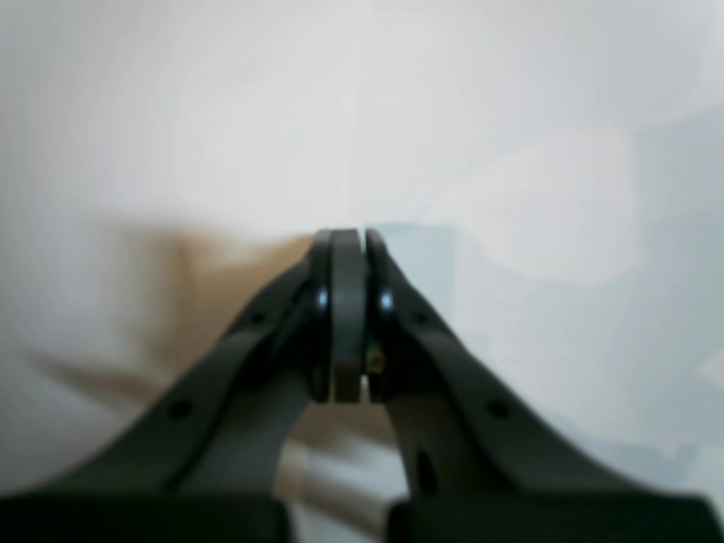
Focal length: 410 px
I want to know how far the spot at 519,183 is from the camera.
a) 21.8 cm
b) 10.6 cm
b
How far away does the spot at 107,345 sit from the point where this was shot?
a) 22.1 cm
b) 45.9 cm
a
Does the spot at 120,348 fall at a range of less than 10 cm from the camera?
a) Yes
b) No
b
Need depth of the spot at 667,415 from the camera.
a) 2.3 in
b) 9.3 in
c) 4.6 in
c
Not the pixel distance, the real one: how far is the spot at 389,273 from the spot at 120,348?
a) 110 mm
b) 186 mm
b
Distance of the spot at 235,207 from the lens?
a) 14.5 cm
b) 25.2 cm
a
